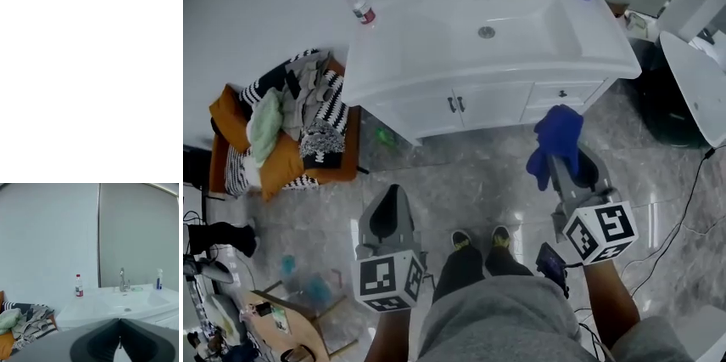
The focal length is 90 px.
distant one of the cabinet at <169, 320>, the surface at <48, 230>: the surface at <48, 230>
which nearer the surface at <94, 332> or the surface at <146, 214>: the surface at <94, 332>
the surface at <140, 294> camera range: 28 inches
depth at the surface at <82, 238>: 36 inches
